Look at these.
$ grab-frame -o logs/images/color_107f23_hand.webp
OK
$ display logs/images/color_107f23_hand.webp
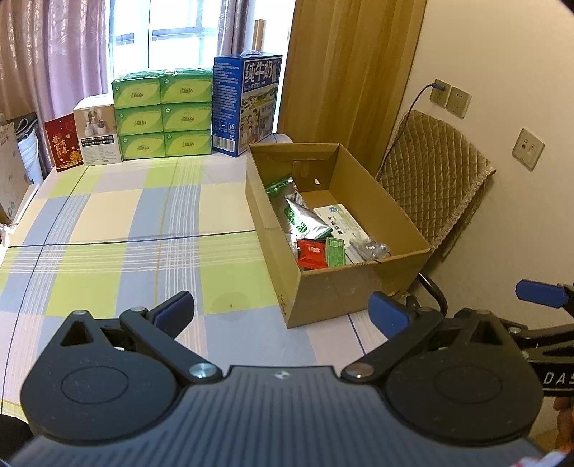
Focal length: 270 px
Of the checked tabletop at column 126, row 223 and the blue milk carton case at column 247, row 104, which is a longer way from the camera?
blue milk carton case
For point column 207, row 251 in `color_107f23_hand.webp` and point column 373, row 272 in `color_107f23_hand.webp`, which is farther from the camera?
point column 207, row 251 in `color_107f23_hand.webp`
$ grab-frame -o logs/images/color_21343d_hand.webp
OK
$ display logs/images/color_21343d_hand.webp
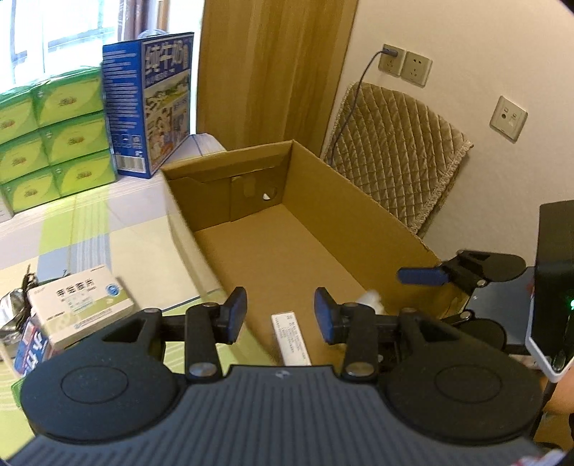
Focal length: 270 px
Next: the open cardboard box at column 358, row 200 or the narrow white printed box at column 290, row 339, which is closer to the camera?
narrow white printed box
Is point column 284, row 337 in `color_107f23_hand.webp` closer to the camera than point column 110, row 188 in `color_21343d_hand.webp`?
yes
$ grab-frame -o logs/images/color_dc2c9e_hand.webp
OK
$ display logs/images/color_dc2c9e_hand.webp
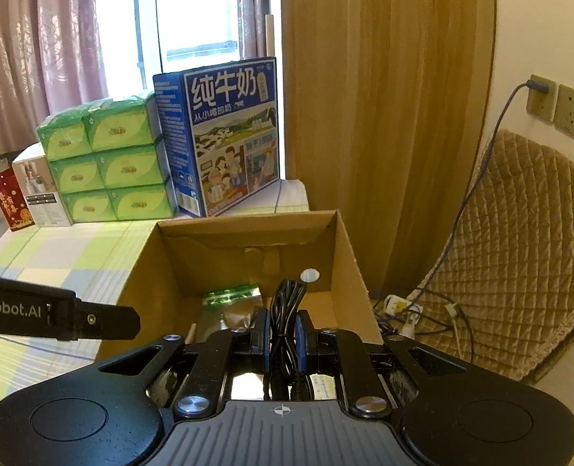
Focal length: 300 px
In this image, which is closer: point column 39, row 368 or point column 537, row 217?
point column 39, row 368
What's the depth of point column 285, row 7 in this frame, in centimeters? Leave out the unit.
46.6
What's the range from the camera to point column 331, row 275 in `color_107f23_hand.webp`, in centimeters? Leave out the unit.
31.0
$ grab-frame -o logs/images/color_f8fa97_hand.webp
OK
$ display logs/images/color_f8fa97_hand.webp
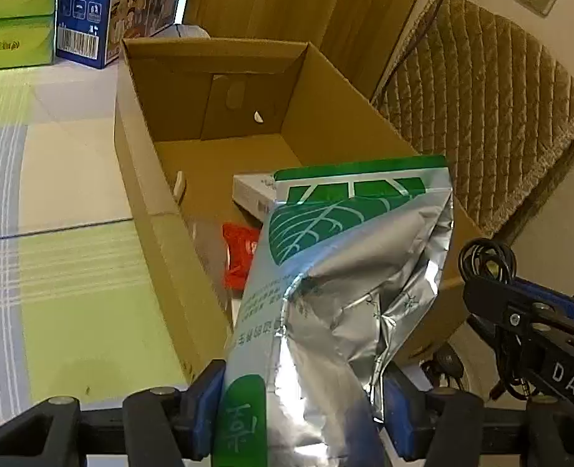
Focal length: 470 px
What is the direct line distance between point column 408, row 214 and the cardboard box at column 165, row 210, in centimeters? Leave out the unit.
17.8
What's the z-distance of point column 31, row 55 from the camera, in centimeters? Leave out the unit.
54.7
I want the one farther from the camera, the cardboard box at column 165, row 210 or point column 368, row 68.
point column 368, row 68
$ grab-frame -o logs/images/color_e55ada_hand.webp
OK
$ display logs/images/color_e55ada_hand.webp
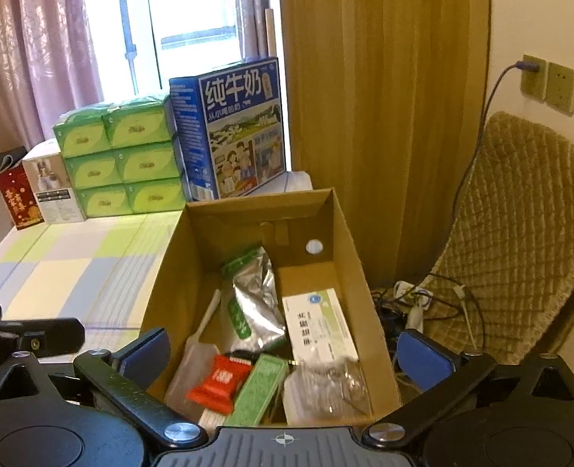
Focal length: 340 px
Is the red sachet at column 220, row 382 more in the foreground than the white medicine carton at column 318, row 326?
yes
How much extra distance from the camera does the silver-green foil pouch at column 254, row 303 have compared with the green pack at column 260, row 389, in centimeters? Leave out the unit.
11.7
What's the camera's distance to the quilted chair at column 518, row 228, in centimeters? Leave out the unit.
59.2
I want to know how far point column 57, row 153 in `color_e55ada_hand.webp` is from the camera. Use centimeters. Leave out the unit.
62.8
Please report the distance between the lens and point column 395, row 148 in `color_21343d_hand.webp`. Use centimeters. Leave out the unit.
68.0
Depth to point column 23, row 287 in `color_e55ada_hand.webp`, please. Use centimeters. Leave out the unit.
54.8
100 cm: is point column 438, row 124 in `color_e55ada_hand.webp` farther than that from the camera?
no
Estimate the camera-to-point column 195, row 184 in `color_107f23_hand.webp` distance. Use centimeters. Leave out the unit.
62.2
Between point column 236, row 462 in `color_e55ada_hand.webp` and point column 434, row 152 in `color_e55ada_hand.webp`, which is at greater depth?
point column 434, row 152 in `color_e55ada_hand.webp`
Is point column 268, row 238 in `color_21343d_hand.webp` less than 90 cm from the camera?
yes
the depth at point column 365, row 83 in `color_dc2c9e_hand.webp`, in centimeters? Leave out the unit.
56.5
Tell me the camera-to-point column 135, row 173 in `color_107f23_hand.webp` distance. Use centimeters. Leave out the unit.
62.9
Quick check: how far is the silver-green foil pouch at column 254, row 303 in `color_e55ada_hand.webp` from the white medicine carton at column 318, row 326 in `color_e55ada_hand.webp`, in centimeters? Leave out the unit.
8.4
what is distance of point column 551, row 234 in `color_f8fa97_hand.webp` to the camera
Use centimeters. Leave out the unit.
74.0
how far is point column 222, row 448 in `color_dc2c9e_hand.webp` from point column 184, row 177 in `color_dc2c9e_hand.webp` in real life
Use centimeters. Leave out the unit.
52.8
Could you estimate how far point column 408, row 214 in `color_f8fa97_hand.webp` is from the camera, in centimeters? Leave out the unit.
15.3
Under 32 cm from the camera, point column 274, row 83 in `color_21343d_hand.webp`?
no
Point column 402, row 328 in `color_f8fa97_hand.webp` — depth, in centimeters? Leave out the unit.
14.3
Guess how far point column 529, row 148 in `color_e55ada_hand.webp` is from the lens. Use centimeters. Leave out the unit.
55.5
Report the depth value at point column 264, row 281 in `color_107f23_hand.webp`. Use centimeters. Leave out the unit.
44.2
